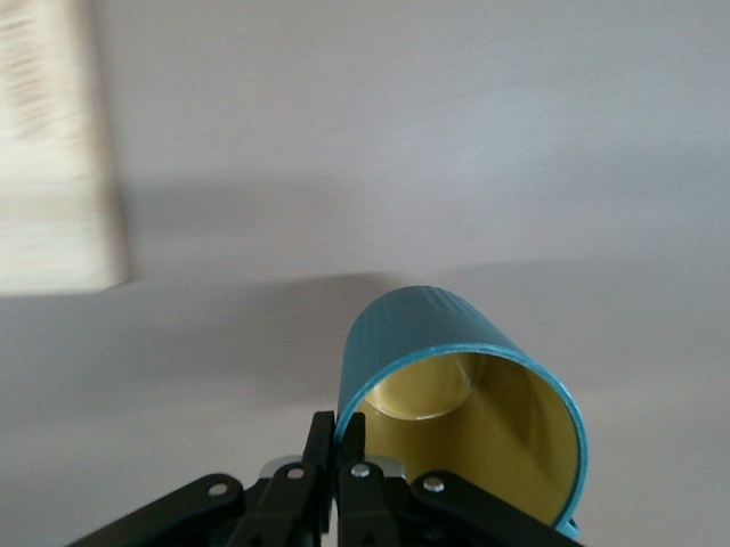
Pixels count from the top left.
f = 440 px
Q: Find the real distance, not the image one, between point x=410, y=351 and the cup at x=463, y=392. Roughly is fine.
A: It comes to 4 in.
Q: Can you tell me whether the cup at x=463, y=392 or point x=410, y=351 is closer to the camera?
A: I'd say point x=410, y=351.
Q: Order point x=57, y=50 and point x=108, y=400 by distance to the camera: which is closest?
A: Point x=57, y=50 is closest.
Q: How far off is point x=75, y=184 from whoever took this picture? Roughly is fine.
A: Approximately 10 in.
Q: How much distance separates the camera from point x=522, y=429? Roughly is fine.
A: Estimated at 7 in.
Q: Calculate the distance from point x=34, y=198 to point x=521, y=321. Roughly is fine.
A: About 12 in, straight-line.
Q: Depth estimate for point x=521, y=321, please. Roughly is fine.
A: Around 11 in.
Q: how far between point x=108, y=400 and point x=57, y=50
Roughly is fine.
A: They're about 8 in apart.
